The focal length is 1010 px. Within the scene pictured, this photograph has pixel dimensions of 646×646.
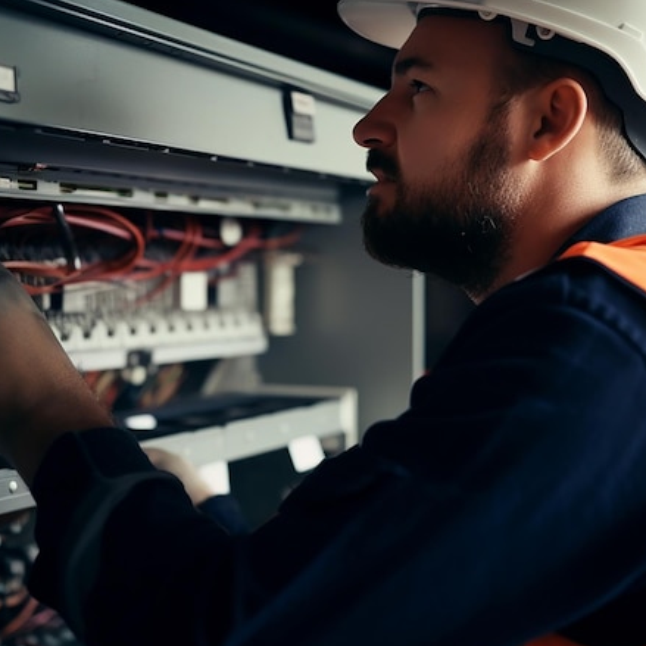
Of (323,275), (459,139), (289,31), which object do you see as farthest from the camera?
(289,31)

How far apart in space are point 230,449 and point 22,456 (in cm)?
75

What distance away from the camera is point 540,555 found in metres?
0.75

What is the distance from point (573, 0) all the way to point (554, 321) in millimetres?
435

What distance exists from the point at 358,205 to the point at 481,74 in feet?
2.86

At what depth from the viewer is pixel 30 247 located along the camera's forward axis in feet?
4.67

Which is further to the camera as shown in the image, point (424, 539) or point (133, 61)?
point (133, 61)

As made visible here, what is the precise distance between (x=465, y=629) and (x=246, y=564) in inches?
6.8

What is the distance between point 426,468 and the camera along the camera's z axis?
767mm

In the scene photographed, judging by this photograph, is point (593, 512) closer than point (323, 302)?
Yes

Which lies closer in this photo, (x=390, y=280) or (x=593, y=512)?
(x=593, y=512)

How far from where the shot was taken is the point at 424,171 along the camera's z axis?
1.11 metres

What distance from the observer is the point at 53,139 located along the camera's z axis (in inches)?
44.6

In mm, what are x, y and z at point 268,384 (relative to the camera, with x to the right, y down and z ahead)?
(-113, 129, 2098)

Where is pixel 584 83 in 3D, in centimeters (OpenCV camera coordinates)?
(28, -25, 108)

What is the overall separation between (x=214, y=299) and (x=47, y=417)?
101 centimetres

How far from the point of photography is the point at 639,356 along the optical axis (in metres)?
0.80

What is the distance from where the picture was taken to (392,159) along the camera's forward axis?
45.0 inches

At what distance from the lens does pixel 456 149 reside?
109 cm

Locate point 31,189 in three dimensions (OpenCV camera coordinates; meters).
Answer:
(-0.35, -0.16, 1.22)

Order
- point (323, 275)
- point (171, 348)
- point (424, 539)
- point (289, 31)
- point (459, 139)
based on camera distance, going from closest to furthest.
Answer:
point (424, 539), point (459, 139), point (171, 348), point (323, 275), point (289, 31)

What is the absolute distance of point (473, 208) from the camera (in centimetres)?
108

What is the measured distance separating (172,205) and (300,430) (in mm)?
539
